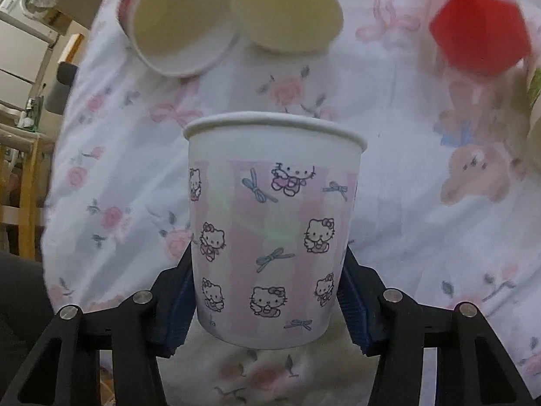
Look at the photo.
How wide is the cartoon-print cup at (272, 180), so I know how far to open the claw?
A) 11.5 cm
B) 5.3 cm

B)

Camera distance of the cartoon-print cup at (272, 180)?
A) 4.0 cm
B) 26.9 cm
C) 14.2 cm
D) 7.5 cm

D)

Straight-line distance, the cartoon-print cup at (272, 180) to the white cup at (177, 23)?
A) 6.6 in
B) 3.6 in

A)

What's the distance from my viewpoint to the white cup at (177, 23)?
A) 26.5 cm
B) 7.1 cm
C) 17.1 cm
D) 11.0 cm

C)

